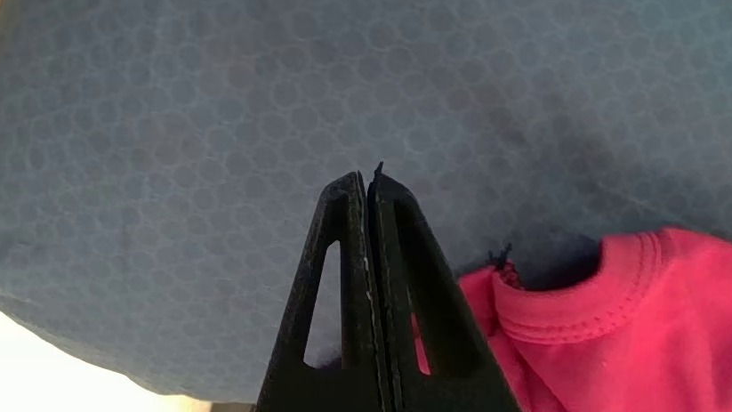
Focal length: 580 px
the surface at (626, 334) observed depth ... 14.8 centimeters
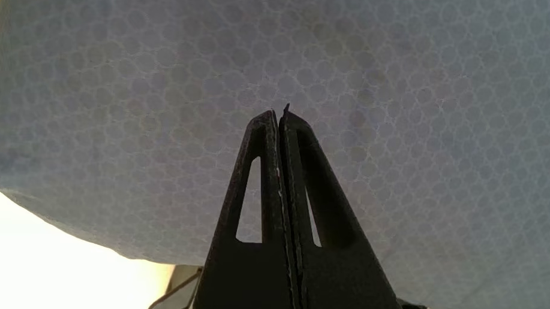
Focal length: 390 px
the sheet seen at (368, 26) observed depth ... 12.7 centimeters
